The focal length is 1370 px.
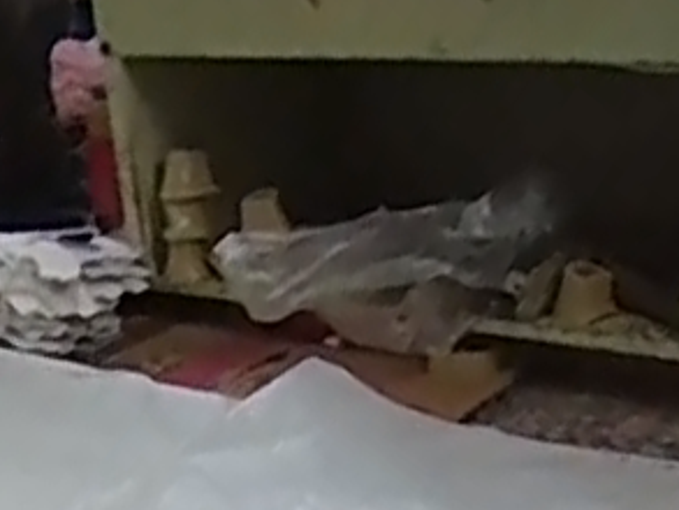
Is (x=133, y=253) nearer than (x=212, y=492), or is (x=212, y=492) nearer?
(x=212, y=492)

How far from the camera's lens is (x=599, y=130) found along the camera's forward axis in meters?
1.037

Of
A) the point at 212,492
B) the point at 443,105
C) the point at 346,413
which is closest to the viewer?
the point at 212,492

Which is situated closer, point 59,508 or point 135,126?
point 59,508

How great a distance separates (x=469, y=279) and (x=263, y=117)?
29.3 cm

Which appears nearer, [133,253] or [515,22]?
[515,22]

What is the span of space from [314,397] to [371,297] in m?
0.096

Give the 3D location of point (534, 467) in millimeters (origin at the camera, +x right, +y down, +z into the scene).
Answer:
(130, 142, 908)

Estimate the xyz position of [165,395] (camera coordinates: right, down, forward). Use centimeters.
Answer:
(-13.1, 10.6, 104.5)

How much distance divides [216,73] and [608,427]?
0.464 metres

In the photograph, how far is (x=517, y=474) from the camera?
89.5 centimetres

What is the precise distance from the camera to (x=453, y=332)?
3.427ft

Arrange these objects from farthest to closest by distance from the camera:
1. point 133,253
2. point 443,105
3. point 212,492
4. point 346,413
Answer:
point 133,253, point 443,105, point 346,413, point 212,492

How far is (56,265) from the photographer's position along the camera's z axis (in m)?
1.167

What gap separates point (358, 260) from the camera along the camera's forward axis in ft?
3.403

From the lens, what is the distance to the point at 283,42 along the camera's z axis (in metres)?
1.097

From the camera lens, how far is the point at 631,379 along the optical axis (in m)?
1.004

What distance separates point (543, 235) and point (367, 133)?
20.6 centimetres

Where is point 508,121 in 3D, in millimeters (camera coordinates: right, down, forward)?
(134, -106, 1083)

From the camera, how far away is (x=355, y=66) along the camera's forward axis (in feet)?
3.600

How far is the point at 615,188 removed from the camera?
3.615ft

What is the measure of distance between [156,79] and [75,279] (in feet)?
0.618

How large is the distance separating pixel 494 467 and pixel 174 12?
0.473 m
